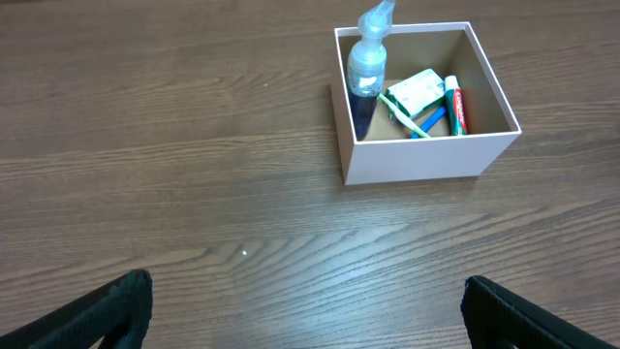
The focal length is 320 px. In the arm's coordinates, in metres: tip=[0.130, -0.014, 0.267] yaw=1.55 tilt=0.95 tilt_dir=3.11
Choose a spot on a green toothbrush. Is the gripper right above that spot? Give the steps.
Green toothbrush: pixel (401, 116)
Where the gripper would land: (304, 328)
Gap right in the image ≈ 0.133 m
Gap up in the image ≈ 0.270 m
Image right, in the arm's axes = (cos(yaw), sin(yaw)) = (cos(1.55), sin(1.55)) = (0.021, 1.000)
Image up, in the arm's axes = (-sin(yaw), cos(yaw)) = (-1.000, 0.021)
Move = gap right × image right + gap up × image up = 0.133 × (0.021, 1.000) + 0.270 × (-1.000, 0.021) = (-0.267, 0.139) m
Target = tip + move = (0.130, -0.014) + (-0.267, 0.139) = (-0.137, 0.125) m
Distance to move = √((-0.267)² + 0.139²) = 0.301 m
Lined up (within 0.02 m)? 0.301 ≥ 0.02, so no
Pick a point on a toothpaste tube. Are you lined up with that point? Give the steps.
Toothpaste tube: pixel (452, 90)
Where the gripper would land: (304, 328)
Gap right in the image ≈ 0.207 m
Gap up in the image ≈ 0.303 m
Image right, in the arm's axes = (cos(yaw), sin(yaw)) = (cos(1.55), sin(1.55)) = (0.021, 1.000)
Image up, in the arm's axes = (-sin(yaw), cos(yaw)) = (-1.000, 0.021)
Move = gap right × image right + gap up × image up = 0.207 × (0.021, 1.000) + 0.303 × (-1.000, 0.021) = (-0.299, 0.213) m
Target = tip + move = (0.130, -0.014) + (-0.299, 0.213) = (-0.169, 0.199) m
Distance to move = √((-0.299)² + 0.213²) = 0.367 m
Lined up (within 0.02 m)? 0.367 ≥ 0.02, so no
